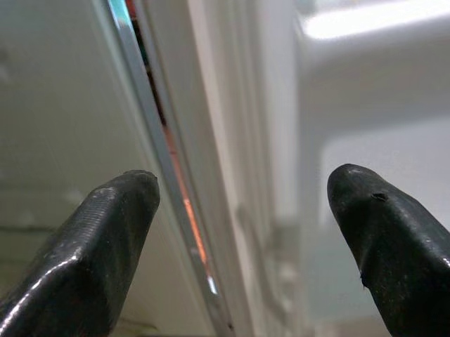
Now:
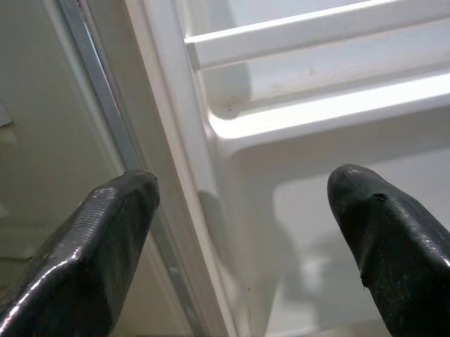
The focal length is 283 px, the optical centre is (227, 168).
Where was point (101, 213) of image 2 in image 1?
on the gripper
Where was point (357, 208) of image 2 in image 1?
on the gripper
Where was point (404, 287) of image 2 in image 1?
on the gripper
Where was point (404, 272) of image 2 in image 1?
on the gripper
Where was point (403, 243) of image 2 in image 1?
on the gripper
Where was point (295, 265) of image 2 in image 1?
hidden
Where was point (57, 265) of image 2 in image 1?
on the gripper
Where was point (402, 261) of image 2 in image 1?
on the gripper
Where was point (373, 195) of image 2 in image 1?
on the gripper
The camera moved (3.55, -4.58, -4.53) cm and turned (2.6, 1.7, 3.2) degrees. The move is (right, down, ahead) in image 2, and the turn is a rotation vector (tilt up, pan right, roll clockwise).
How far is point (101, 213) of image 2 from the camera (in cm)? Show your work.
Same point in image 1: it moves with the camera, so can't triangulate
Depth: about 6.5 cm
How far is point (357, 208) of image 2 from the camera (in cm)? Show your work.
Same point in image 1: it moves with the camera, so can't triangulate
Depth: about 8.0 cm
